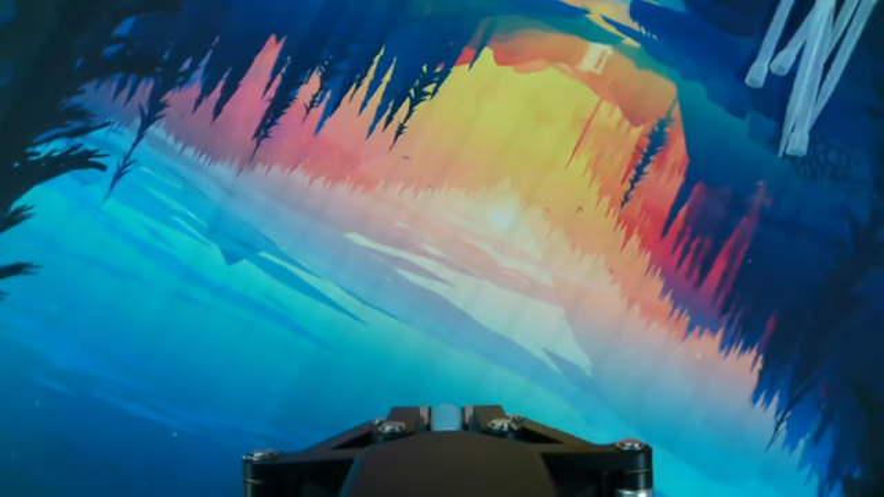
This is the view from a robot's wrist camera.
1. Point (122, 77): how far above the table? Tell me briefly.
Its height is 0.0 cm.
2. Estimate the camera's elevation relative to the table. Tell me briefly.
The camera is at 54.6 cm.
